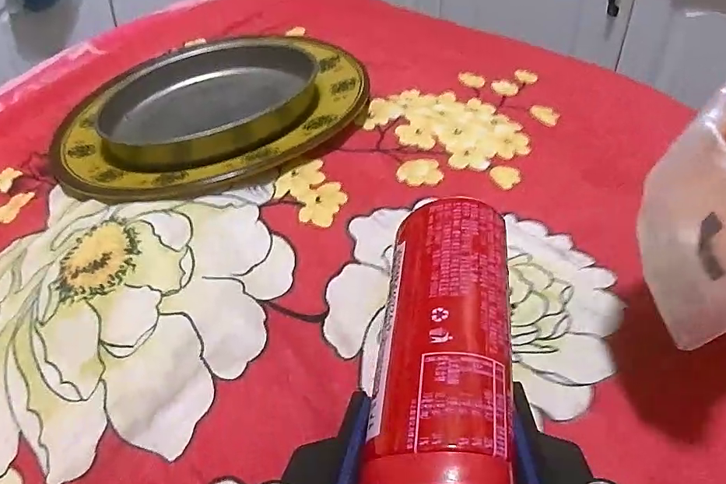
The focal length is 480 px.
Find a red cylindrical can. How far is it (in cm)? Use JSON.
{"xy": [437, 472], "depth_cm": 8.5}
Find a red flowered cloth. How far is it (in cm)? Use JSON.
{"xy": [31, 363], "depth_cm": 12.3}
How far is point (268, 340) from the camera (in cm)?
15.1
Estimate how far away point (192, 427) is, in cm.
12.7
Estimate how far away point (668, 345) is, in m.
0.167
